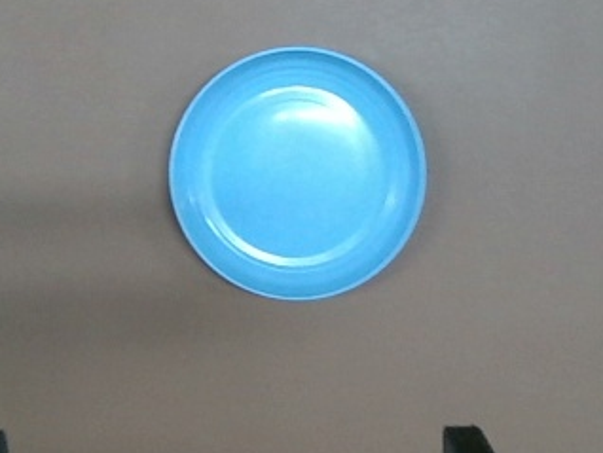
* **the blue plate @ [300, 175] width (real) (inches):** 7.8
